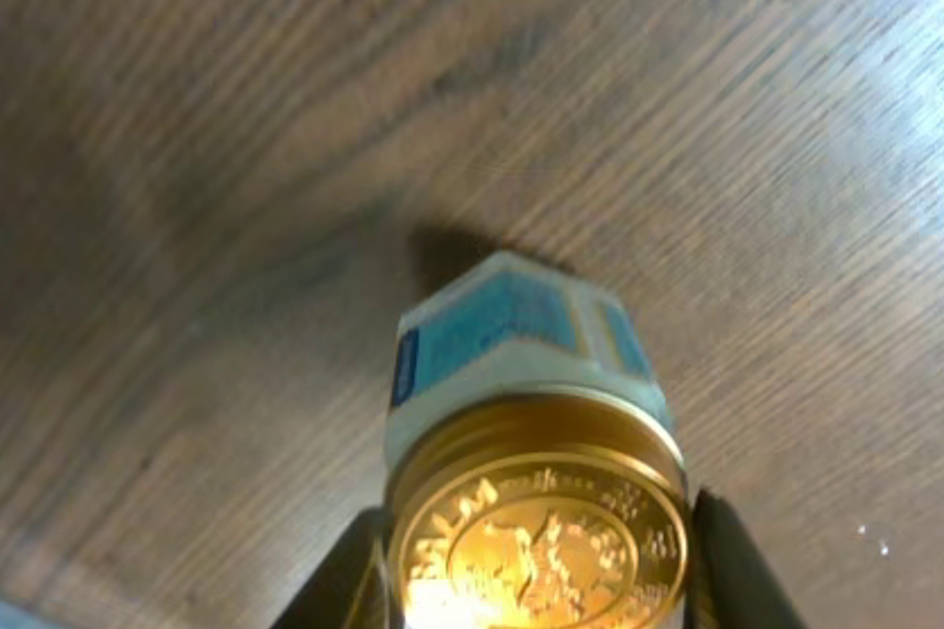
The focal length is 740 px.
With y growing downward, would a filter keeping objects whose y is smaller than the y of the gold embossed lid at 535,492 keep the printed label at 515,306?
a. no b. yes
b. yes

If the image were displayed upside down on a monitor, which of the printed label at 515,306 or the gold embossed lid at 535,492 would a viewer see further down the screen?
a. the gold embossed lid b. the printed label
b. the printed label

